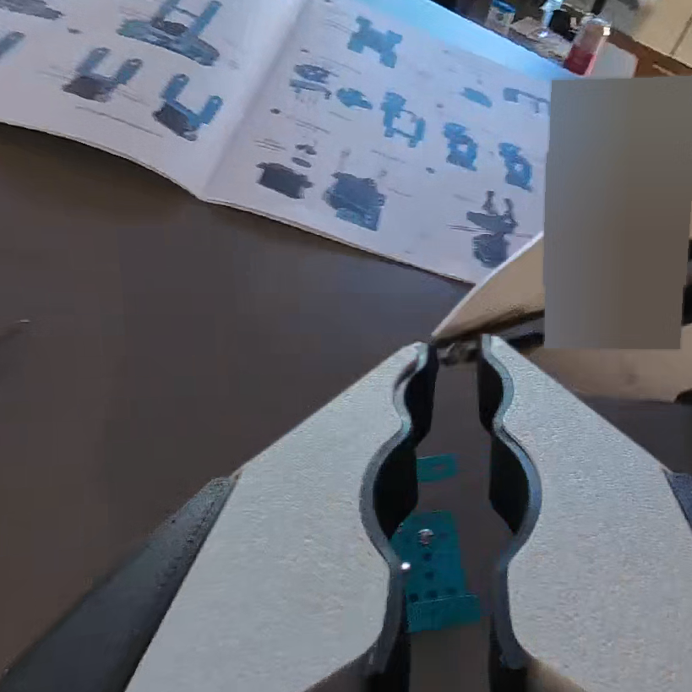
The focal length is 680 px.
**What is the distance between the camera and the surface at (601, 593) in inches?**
2.8 inches

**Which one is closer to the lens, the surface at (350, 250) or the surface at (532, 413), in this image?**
the surface at (532, 413)

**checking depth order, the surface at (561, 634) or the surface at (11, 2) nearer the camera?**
the surface at (561, 634)

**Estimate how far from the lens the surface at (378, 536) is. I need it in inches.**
3.3 inches

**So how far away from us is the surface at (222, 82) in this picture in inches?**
16.6 inches

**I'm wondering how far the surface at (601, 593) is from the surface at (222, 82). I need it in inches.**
15.9 inches

